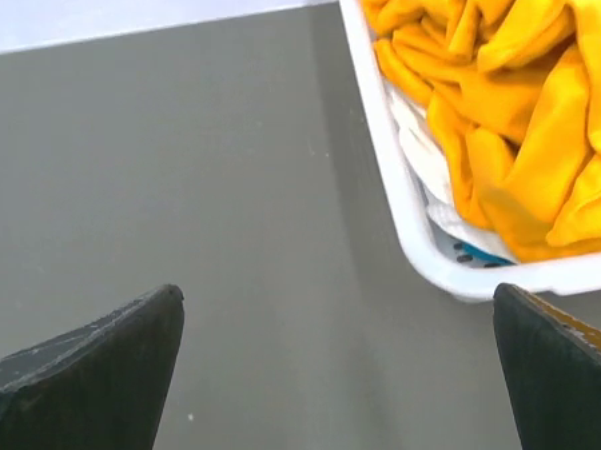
how far is the cloth at (505, 6) in front of gripper along the direction its pointing 0.171 m
is the gripper right of the cloth at (505, 6) nope
